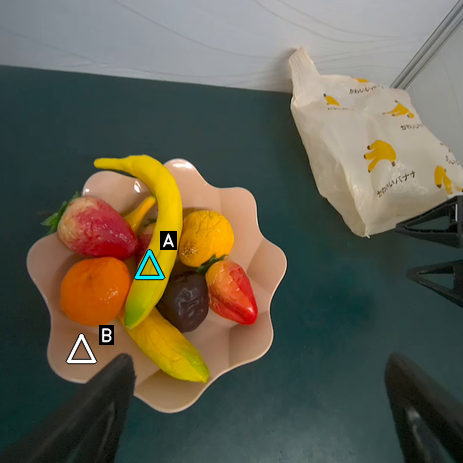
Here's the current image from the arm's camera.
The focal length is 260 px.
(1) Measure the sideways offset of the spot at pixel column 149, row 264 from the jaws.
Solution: 4.0 in left
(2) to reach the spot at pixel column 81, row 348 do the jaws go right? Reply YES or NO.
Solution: NO
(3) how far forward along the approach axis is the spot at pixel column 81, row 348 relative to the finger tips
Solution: 3.8 in
